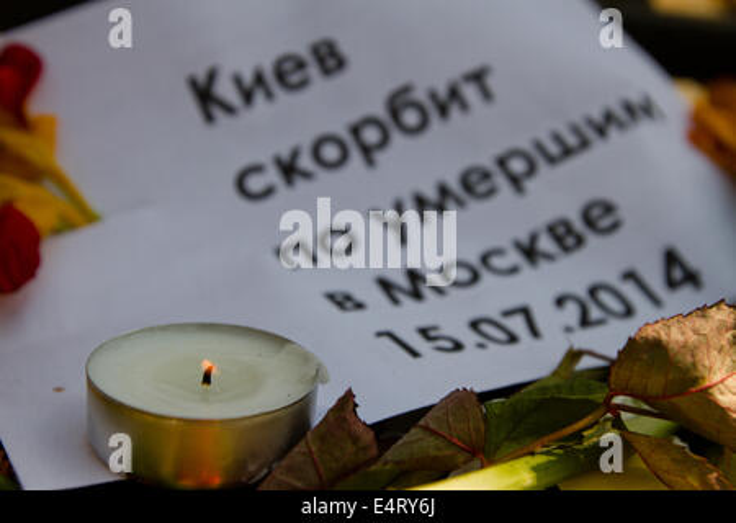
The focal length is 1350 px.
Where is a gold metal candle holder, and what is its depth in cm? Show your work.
Location: (197, 438)
Opposite edges: (89, 435), (296, 442)
Size in pixels = √((296 - 89)² + (442 - 435)²) = 207 px
Physical size ≈ 3.5 cm
Depth = focal length · physical size / size in pixels = 1350 · 3.5 / 207 = 22.8 cm
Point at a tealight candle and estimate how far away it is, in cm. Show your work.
Location: (201, 401)
Opposite edges: (89, 404), (314, 399)
Size in pixels = √((314 - 89)² + (404 - 399)²) = 225 px
Physical size ≈ 3.9 cm
Depth = focal length · physical size / size in pixels = 1350 · 3.9 / 225 = 23.4 cm
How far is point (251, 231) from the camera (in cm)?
34.1
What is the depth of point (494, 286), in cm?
32.7
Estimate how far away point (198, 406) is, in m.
0.229
